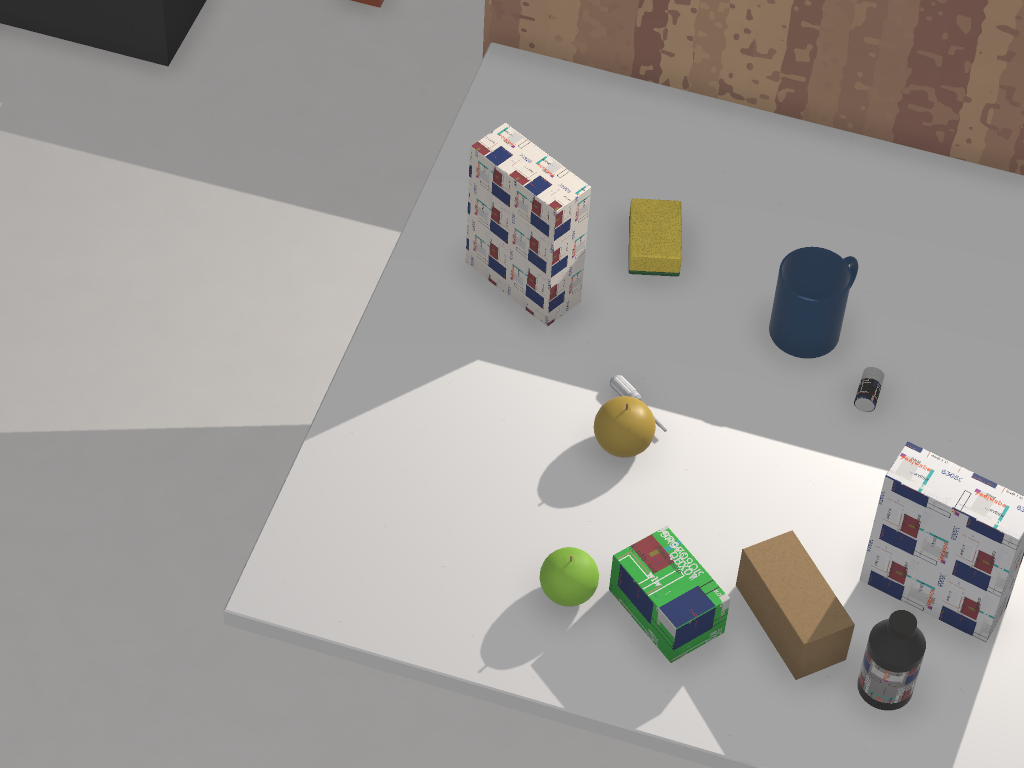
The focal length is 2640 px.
The camera is separated from the box at (669, 594) by 2.88 m.
The camera is separated from the sponge at (655, 237) by 3.25 m.
The camera is separated from the battery at (869, 389) by 3.13 m.
The camera is separated from pixel (466, 2) by 4.78 m.
The camera is separated from pixel (827, 583) by 2.89 m.
